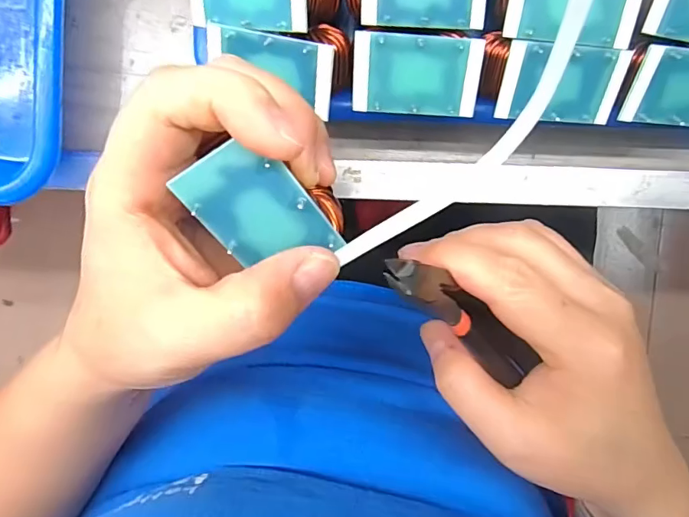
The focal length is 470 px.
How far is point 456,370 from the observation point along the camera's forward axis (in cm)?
17.6

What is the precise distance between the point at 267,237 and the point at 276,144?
33 mm

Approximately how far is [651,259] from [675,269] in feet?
0.762

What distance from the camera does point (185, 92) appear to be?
0.385 ft

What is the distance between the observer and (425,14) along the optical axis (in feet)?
0.580

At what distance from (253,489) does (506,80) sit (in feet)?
0.649

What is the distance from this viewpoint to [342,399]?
0.267 metres

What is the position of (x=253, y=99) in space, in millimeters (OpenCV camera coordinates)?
(-22, -40, 116)

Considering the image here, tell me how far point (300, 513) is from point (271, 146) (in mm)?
152

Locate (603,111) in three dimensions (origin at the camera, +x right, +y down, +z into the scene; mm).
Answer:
(108, -61, 183)

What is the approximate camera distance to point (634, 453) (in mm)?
161

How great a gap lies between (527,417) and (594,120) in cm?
12.2

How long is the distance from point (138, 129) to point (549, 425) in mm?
158

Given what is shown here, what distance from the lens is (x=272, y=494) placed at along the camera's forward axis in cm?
20.9

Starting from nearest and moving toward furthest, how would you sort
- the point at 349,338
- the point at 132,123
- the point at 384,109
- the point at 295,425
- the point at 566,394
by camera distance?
the point at 132,123 < the point at 566,394 < the point at 384,109 < the point at 295,425 < the point at 349,338

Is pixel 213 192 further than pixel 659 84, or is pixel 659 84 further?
pixel 659 84

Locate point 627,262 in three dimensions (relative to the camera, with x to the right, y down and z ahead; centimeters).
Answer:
(59.2, 0.6, 93.7)

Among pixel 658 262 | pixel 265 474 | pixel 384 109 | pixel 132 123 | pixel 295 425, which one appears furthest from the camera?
pixel 658 262

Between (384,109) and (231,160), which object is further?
(384,109)

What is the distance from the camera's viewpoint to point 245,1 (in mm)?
182

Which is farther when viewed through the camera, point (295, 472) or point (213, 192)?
point (295, 472)

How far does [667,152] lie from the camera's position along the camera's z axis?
0.229m

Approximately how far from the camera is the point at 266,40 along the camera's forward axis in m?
0.176
